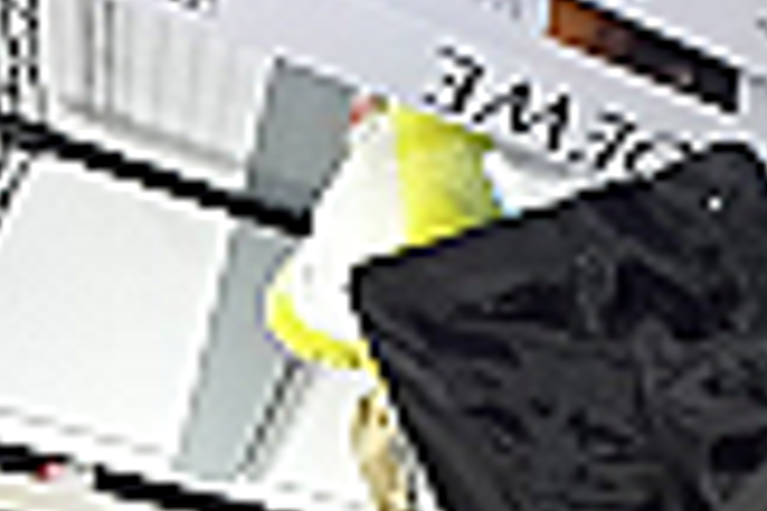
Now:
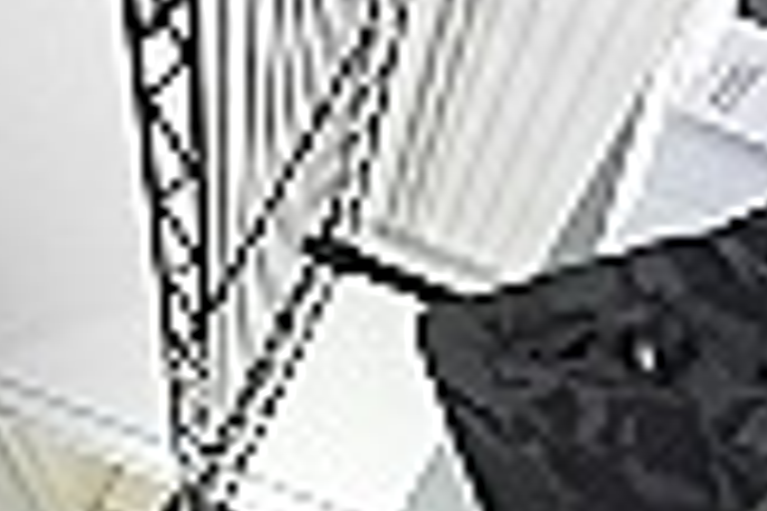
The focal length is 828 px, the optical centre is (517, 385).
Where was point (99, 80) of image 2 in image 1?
out of view
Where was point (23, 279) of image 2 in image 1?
out of view
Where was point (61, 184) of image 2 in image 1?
out of view
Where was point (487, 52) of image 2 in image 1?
out of view
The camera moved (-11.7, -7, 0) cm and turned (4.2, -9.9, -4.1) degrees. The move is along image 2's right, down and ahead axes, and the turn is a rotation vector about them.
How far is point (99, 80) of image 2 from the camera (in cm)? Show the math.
Match in image 1: out of view, so can't triangulate
Depth by eye ≈ 86.3 cm
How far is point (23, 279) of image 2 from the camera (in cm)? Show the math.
Match in image 1: out of view, so can't triangulate
Depth by eye ≈ 126.6 cm
